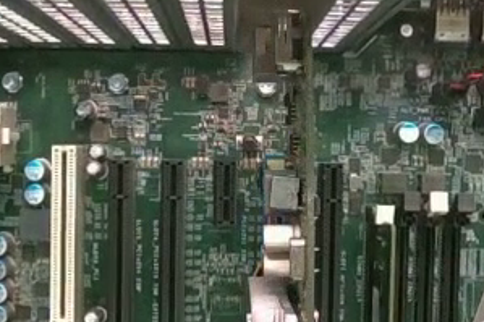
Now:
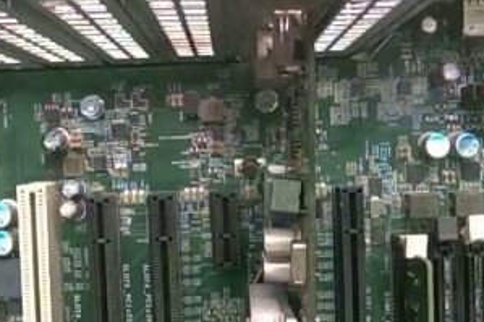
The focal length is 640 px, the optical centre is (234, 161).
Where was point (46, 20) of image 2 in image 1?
[96, 6]
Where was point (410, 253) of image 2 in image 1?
[379, 220]
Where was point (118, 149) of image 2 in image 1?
[138, 121]
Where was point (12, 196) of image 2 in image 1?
[45, 155]
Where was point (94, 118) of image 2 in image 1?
[119, 94]
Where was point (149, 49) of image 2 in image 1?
[171, 36]
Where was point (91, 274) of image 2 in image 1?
[109, 225]
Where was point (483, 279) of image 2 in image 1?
[442, 249]
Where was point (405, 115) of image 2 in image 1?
[383, 106]
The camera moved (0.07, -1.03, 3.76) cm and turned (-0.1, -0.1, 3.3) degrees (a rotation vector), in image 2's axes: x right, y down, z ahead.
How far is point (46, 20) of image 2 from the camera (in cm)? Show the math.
Match in image 1: (96, 6)
Lens distortion: small
Corrected for the turn = (96, 6) rotated by (0.1, 0.1, -3.3) degrees = (88, 13)
Parallax in x = 88 - 46 = 42 px
Pixels from centre = 88 - 234 = -146 px
Depth = (focal length × move right - pixels from centre × move ahead) / parallax = (640 × 0.07 - (-146) × 3.76) / 42 = (44.8 - (-548.96)) / 42 = 593.76 / 42 = 14.1 cm
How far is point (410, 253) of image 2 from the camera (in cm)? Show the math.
Match in image 1: (379, 220)
Lens distortion: small
Corrected for the turn = (379, 220) rotated by (0.1, 0.1, -3.3) degrees = (383, 210)
Parallax in y = 210 - 253 = -43 px
Pixels from centre = 210 - 161 = 49 px
Depth = (focal length × move down - pixels from centre × move ahead) / parallax = (640 × (-1.03) - 49 × 3.76) / (-43) = (-659.2 - 184.24) / (-43) = -843.44 / (-43) = 19.6 cm
